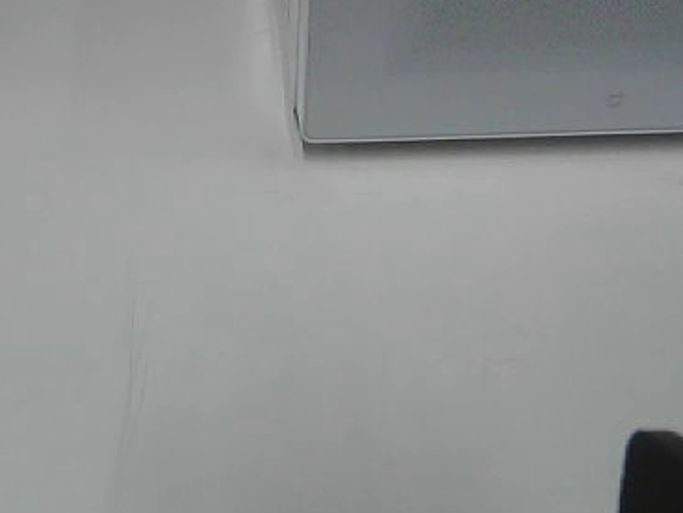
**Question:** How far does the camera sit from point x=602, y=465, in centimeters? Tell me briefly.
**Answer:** 42.0 centimeters, roughly.

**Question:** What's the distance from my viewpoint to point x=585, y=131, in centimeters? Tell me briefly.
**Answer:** Looks like 56.3 centimeters.

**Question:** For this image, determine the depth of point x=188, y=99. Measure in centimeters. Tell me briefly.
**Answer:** About 58.8 centimeters from the camera.

